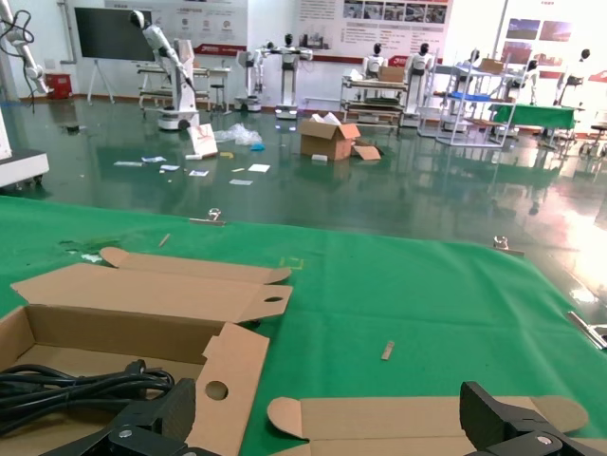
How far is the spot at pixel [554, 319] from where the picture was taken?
21.7 inches
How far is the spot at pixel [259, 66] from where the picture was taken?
235.7 inches
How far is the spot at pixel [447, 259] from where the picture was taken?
27.4 inches
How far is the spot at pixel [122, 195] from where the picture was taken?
116.3 inches
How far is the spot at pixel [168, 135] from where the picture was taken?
189.3 inches
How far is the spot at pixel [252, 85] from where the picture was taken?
241.1 inches
